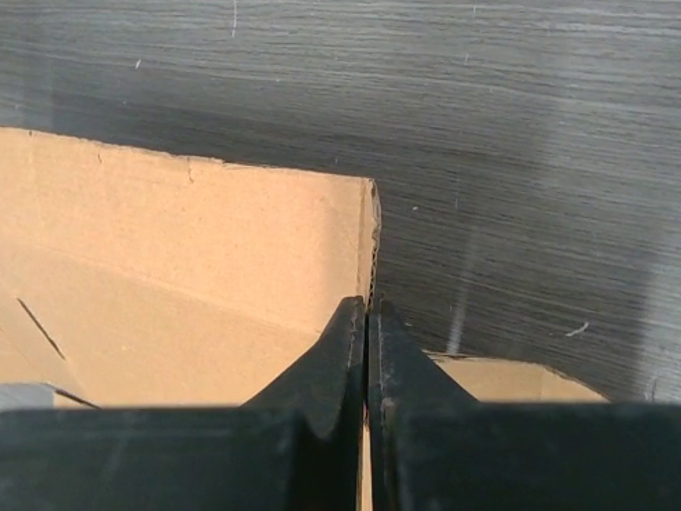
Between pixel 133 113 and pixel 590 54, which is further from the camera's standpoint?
pixel 133 113

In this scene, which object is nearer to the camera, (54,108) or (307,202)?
(307,202)

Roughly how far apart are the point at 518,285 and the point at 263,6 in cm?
21.3

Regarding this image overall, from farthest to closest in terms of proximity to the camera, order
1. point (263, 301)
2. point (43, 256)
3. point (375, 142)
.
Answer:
point (375, 142), point (43, 256), point (263, 301)

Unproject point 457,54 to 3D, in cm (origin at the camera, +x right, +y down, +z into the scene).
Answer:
(5.9, -10.0, 26.5)

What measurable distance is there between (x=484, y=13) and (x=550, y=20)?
3.2cm

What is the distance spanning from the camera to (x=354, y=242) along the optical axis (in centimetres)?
18.0

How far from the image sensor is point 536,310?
265 mm

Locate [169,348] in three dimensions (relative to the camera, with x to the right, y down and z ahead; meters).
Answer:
(-0.075, 0.041, 0.243)

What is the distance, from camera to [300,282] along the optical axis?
0.20 meters

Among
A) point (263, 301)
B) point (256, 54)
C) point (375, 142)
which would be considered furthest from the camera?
point (256, 54)

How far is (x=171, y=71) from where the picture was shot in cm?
35.0

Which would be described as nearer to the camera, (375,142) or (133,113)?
(375,142)

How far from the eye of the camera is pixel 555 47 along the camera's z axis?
0.24 meters

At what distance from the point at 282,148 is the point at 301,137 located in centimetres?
1.5

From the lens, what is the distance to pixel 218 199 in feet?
0.66

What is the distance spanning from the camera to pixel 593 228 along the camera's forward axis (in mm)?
247

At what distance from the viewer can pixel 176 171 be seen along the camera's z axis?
0.21 meters

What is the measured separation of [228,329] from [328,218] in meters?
0.07

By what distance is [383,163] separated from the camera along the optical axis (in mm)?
292

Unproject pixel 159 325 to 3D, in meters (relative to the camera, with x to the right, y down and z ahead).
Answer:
(-0.078, 0.030, 0.240)

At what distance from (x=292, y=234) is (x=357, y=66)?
0.14m
